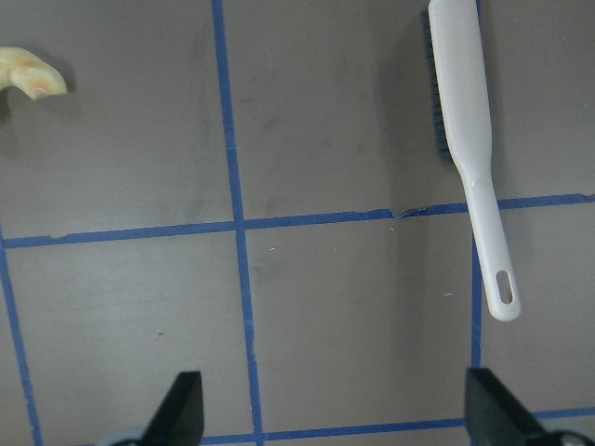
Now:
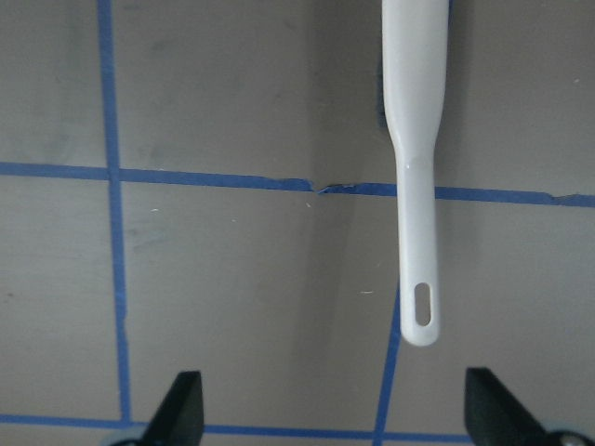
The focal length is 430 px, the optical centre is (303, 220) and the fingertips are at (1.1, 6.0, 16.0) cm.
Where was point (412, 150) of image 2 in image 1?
[475, 171]
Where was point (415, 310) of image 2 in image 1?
[499, 292]
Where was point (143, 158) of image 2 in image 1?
[261, 209]
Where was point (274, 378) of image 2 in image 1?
[379, 379]
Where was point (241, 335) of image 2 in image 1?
[348, 344]
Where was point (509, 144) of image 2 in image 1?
[543, 159]
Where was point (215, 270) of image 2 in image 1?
[323, 292]
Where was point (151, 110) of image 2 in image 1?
[264, 172]
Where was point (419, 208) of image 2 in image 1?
[488, 214]
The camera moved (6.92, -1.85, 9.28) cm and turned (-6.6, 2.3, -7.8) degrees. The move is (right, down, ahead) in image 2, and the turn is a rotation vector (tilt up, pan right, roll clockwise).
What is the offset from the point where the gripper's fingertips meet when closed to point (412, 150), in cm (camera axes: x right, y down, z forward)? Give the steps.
In image 1: (475, 171)
Lens distortion: small
Without the rotation = (475, 171) rotated by (6.6, -2.3, 7.8) degrees = (466, 144)
Disparity in x = 466 - 412 = 54 px
Pixels from centre = 466 - 303 = 163 px
Depth = (focal length × move right - pixels from centre × move ahead) / disparity = (430 × 6.92 - 163 × 9.28) / 54 = (2975.6 - 1512.64) / 54 = 1462.96 / 54 = 27.1 cm
Right of the camera = (x - centre x) × depth / focal length = (412 - 303) × 27.1 / 430 = 6.9 cm
Down from the camera = (y - centre y) × depth / focal length = (150 - 220) × 27.1 / 430 = -4.4 cm
Offset = (right, down, depth) - fingertips = (6.9, -4.4, 27.1) - (1.1, 6.0, 16.0) = (5.8, -10.4, 11.1) cm
Is that point where the fingertips would close? no
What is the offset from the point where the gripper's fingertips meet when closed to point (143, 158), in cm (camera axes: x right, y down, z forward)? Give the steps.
In image 1: (261, 209)
Lens distortion: small
Without the rotation = (261, 209) rotated by (6.6, -2.3, 7.8) degrees = (248, 152)
Disparity in x = 248 - 143 = 105 px
Pixels from centre = 248 - 303 = -55 px
Depth = (focal length × move right - pixels from centre × move ahead) / disparity = (430 × 6.92 - (-55) × 9.28) / 105 = (2975.6 - (-510.4)) / 105 = 3486 / 105 = 33.2 cm
Right of the camera = (x - centre x) × depth / focal length = (143 - 303) × 33.2 / 430 = -12.4 cm
Down from the camera = (y - centre y) × depth / focal length = (158 - 220) × 33.2 / 430 = -4.8 cm
Offset = (right, down, depth) - fingertips = (-12.4, -4.8, 33.2) - (1.1, 6.0, 16.0) = (-13.5, -10.8, 17.2) cm
Is that point where the fingertips would close? no
